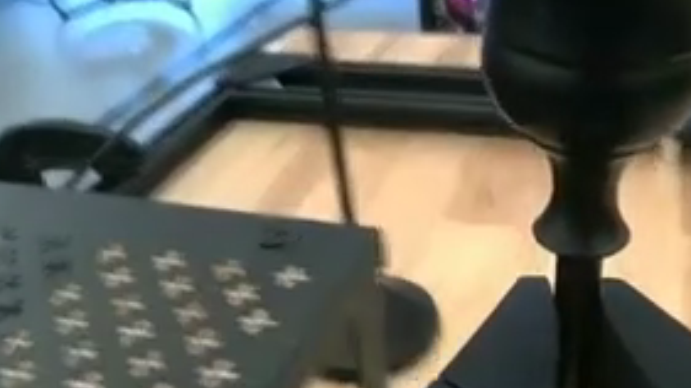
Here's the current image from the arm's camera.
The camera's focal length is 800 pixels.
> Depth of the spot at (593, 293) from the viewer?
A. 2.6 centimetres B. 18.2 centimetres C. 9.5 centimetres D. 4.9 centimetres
C
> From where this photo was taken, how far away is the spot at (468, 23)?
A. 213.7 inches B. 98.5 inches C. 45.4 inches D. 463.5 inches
B
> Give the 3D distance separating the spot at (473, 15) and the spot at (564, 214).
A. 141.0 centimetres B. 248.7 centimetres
B
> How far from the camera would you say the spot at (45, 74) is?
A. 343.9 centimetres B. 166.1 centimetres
A
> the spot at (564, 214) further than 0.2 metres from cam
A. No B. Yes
A
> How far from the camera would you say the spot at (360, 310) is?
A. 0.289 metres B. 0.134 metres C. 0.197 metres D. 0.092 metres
C
